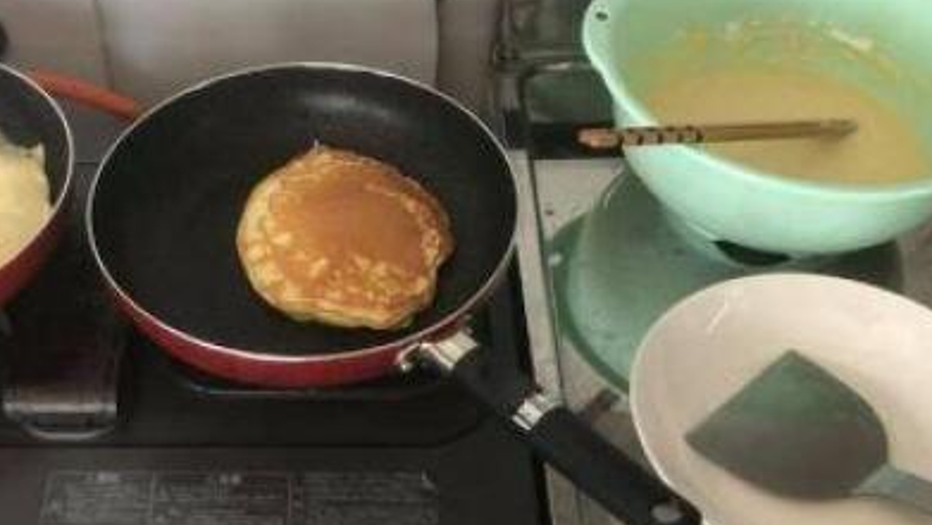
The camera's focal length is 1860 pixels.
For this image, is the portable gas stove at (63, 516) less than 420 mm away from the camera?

Nope.

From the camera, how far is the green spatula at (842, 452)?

101.1 cm.

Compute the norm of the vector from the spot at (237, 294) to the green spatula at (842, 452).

35.3 cm.

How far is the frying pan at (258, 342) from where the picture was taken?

106.9 cm.

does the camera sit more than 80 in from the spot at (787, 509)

Nope.

